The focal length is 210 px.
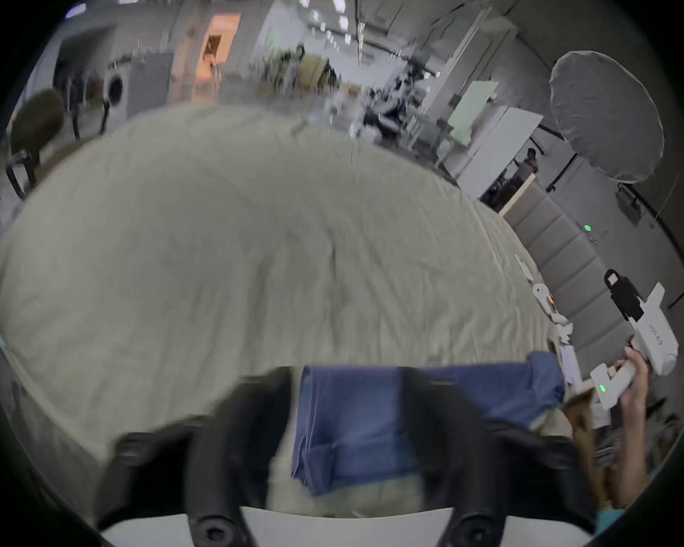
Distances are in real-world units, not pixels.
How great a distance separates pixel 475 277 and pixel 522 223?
84.6cm

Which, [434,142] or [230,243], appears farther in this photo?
[434,142]

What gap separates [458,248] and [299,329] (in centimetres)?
53.5

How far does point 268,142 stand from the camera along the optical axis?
531 millimetres

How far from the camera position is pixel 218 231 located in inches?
11.06

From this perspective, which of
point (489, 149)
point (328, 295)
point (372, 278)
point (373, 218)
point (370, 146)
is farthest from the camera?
point (489, 149)

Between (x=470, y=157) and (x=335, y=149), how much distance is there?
3339 millimetres

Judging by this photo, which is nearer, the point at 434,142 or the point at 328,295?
the point at 328,295

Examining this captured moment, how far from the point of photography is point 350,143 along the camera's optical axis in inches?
31.56

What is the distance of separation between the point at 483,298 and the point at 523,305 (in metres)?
0.29

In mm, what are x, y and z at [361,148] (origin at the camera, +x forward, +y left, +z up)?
(812, -78, 533)

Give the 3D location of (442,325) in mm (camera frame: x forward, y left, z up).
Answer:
(351, -180, -94)

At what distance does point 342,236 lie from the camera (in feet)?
1.25

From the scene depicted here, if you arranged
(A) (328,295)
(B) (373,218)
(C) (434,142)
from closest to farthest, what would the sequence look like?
1. (A) (328,295)
2. (B) (373,218)
3. (C) (434,142)

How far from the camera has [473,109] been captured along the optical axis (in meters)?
2.57

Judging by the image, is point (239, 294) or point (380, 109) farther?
point (380, 109)

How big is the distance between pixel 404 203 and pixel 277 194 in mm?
378

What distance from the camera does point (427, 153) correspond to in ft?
13.20

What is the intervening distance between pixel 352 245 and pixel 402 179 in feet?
1.71

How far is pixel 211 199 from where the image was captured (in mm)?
312

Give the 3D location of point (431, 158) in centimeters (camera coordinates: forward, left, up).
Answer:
(384.9, -185.7, 243.1)

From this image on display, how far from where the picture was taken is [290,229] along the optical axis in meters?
0.34

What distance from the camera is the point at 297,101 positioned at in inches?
130.34
